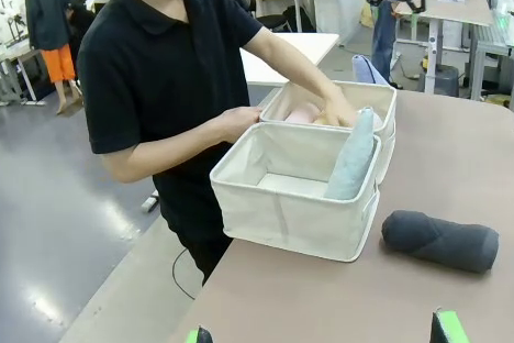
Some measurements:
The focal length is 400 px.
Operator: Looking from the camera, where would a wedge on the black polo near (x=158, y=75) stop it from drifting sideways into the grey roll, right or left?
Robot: right
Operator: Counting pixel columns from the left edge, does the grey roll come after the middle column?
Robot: yes
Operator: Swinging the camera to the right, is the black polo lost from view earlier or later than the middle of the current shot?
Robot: earlier
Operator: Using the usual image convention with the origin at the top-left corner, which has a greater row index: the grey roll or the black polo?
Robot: the grey roll
